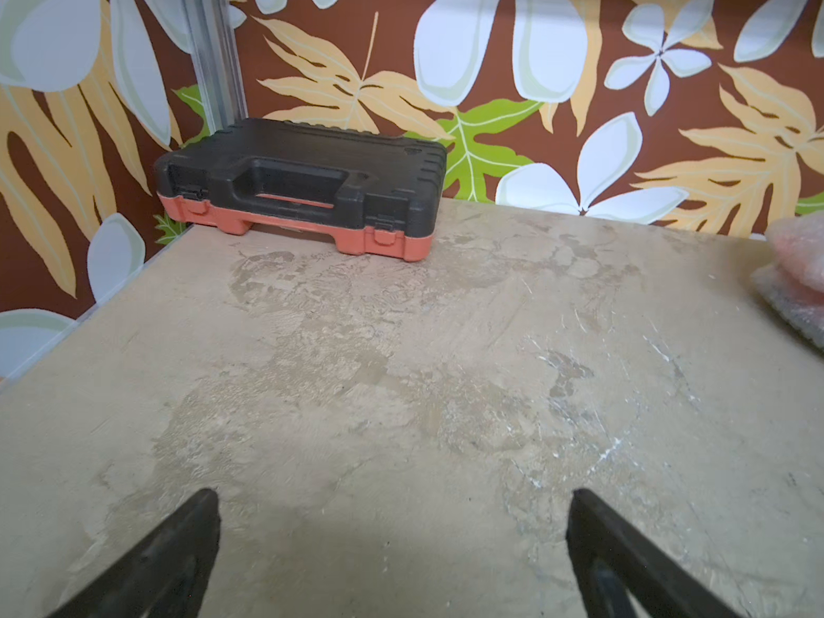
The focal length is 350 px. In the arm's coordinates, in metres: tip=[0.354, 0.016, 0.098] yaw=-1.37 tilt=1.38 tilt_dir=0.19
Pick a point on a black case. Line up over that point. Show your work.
Black case: at (324, 176)
Going straight down, the gripper lands at: (381, 610)
Error right in the image ≈ -0.065 m
Error up in the image ≈ 0.294 m
Image right, in the arm's axes = (cos(yaw), sin(yaw)) = (cos(-1.37), sin(-1.37)) = (0.199, -0.980)
Image up, in the arm's axes = (-sin(yaw), cos(yaw)) = (0.980, 0.199)
Move = error right × image right + error up × image up = -0.065 × (0.199, -0.980) + 0.294 × (0.980, 0.199) = (0.275, 0.122) m
New position = tip + move = (0.354, 0.016) + (0.275, 0.122) = (0.629, 0.138) m
Length of the move = √(0.275² + 0.122²) = 0.301 m
Lined up before the move (within 0.02 m)? 0.301 ≥ 0.02, so no
